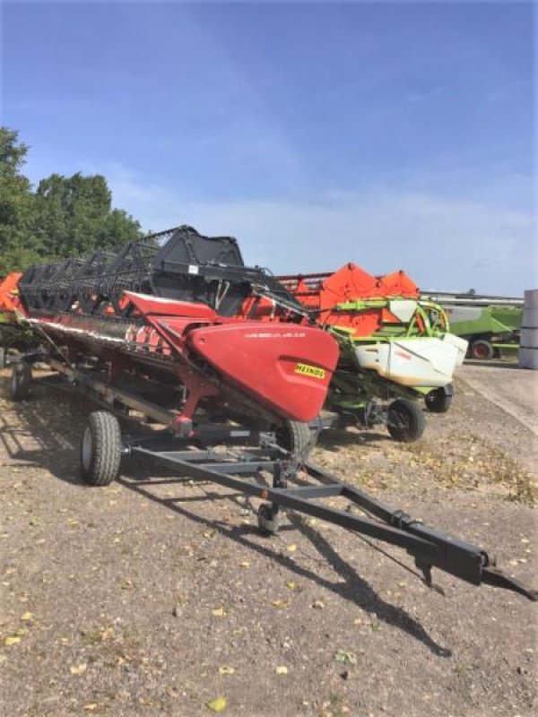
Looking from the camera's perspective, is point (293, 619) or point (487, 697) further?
point (293, 619)

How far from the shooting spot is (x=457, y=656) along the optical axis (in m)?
3.08

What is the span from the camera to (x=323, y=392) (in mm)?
5234

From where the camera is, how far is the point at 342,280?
9633mm

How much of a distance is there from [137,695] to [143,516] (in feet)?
7.16

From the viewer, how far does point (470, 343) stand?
2167 cm

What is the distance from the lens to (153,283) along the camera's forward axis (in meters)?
6.05

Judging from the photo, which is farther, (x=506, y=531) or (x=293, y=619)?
(x=506, y=531)

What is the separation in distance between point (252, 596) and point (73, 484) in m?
2.60

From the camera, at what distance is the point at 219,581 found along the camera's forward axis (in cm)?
375

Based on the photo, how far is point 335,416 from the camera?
691cm

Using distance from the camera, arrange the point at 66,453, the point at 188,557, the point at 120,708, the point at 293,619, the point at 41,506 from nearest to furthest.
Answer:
the point at 120,708 → the point at 293,619 → the point at 188,557 → the point at 41,506 → the point at 66,453

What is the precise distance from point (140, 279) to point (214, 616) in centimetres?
412

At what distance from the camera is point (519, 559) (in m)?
4.38

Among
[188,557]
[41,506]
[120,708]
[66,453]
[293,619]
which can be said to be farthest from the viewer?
[66,453]

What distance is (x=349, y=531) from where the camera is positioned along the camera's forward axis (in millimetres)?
4621

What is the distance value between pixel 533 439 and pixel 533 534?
4203 mm

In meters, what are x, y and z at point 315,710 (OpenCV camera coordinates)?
(0.21, 1.60, 2.61)

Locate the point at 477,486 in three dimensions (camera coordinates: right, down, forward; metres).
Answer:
(2.26, 1.38, 6.22)

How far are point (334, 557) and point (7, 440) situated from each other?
483cm

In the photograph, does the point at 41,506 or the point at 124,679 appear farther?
the point at 41,506

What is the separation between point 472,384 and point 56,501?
11.9 m

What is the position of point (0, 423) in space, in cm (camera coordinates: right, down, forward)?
(-387, 94, 828)
